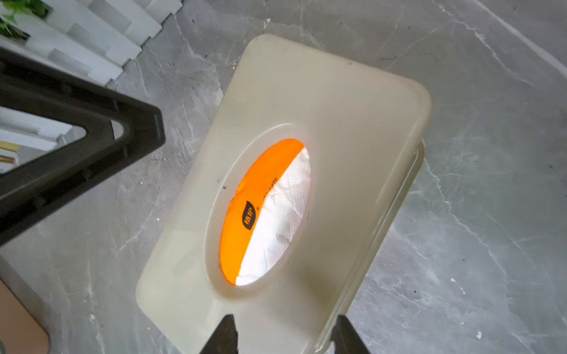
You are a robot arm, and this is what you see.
Operator: Which is at less depth: the point at (246,20) or the orange pack at pixel (243,207)? Reply in plain English.
Robot: From the camera's viewpoint, the closer of the point at (246,20) and the orange pack at pixel (243,207) is the orange pack at pixel (243,207).
Operator: What distance is the point at (557,63) from the camera at? Reply in plain English.
Robot: From the lens, the point at (557,63) is about 18.1 cm away.
Operator: Estimate the camera's range to the point at (235,263). Reply in plain English.
Robot: The range from the camera to the point at (235,263) is 15.1 cm.
Operator: Please tell me the depth of the point at (335,98) as seen from the camera. Reply in plain English.
Robot: The distance from the camera to the point at (335,98) is 13.5 cm.
